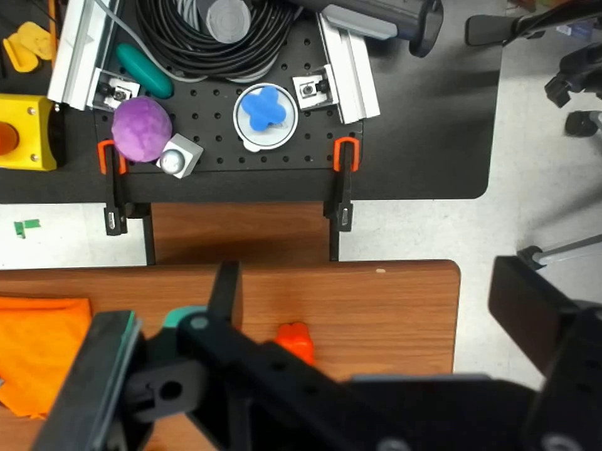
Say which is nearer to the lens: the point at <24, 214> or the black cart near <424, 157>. the black cart near <424, 157>
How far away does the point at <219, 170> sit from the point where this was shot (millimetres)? 532 millimetres
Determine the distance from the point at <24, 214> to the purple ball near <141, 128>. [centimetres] 105.8 centimetres
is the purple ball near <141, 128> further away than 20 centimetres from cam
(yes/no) yes
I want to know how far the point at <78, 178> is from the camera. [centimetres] 52.8 centimetres
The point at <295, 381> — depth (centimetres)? 8.6 centimetres
